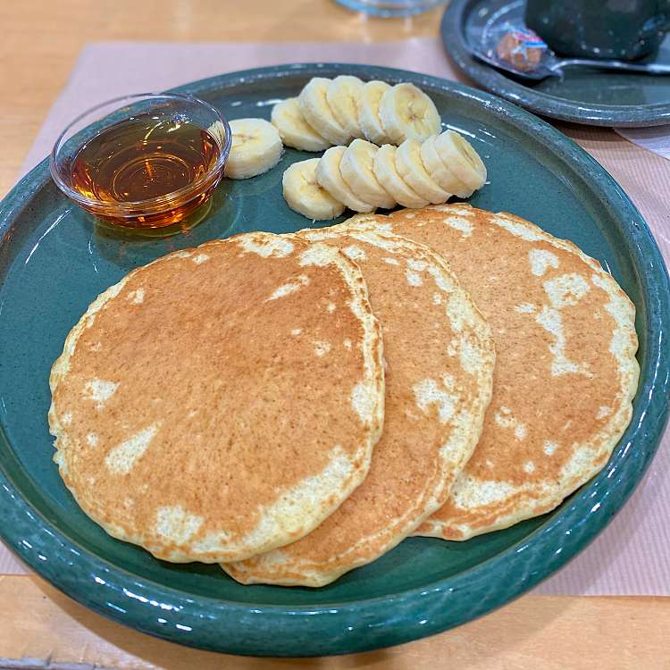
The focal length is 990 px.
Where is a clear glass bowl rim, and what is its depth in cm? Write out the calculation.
Position in the image: (149, 202)
Edges: (53, 179), (231, 138)
Size in pixels = √((231 - 53)² + (179 - 138)²) = 183 px
True size ≈ 7.9 cm
Distance = focal length × true size / size in pixels = 990 × 7.9 / 183 = 42.7 cm
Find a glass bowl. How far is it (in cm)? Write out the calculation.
Position in the image: (143, 159)
Edges: (52, 175), (230, 143)
Size in pixels = √((230 - 52)² + (175 - 143)²) = 181 px
True size ≈ 8.4 cm
Distance = focal length × true size / size in pixels = 990 × 8.4 / 181 = 45.9 cm
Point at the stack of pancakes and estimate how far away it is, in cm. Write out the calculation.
Position in the image: (344, 391)
Edges: (58, 436), (634, 342)
Size in pixels = √((634 - 58)² + (436 - 342)²) = 584 px
True size ≈ 21.3 cm
Distance = focal length × true size / size in pixels = 990 × 21.3 / 584 = 36.1 cm
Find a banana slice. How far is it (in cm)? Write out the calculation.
Position in the image: (364, 173)
Edges: (350, 144), (384, 208)
Size in pixels = √((384 - 350)² + (208 - 144)²) = 72 px
True size ≈ 3.1 cm
Distance = focal length × true size / size in pixels = 990 × 3.1 / 72 = 42.6 cm
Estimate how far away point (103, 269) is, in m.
0.431
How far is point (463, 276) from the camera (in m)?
0.399
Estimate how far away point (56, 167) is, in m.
0.444
